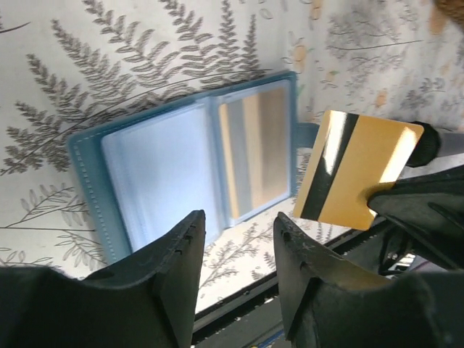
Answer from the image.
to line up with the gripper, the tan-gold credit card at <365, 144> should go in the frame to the left.
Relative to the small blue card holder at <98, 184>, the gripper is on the right.
